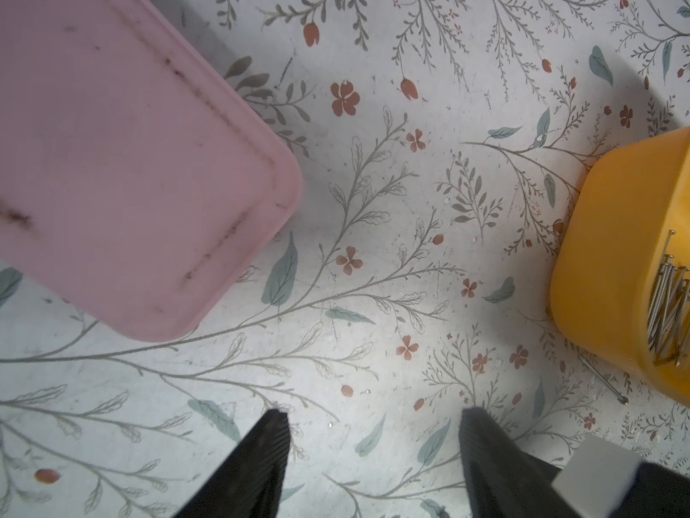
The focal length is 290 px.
The pink case at (131,184) lies ahead of the gripper tips, along the gripper axis, by 0.036 m.
Centering the tool tip on the pink case at (131,184) calls for a sideways translation of 0.081 m to the left.
The vertical component of the pink case at (131,184)'s offset from the gripper axis, in the wrist image, is 0.065 m up.
